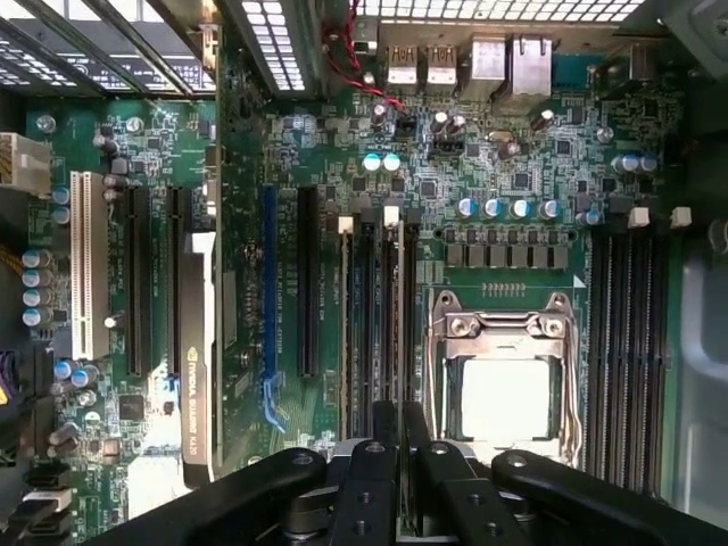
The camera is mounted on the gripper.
The metal-framed socket at (506, 377) — depth (centimeters)? Answer in a sentence.
Answer:
I'd say 21.6 centimetres.
Check if the black card at (196, 354) is closer to camera than the surface at (544, 104).
Answer:
Yes
Could you estimate how far the surface at (314, 299) is from the camera (centimeters)? Answer in a sentence.
Answer:
I'd say 21.6 centimetres.
What's the as-the-crow-flies distance from the black card at (196, 354) to the metal-framed socket at (506, 377) (centimeters)? Answer in a sentence.
Answer:
I'd say 14.3 centimetres.
For this photo, is the surface at (522, 17) or the surface at (521, 424) closer to the camera? Answer in a sentence.
Answer:
The surface at (522, 17) is nearer the lens.
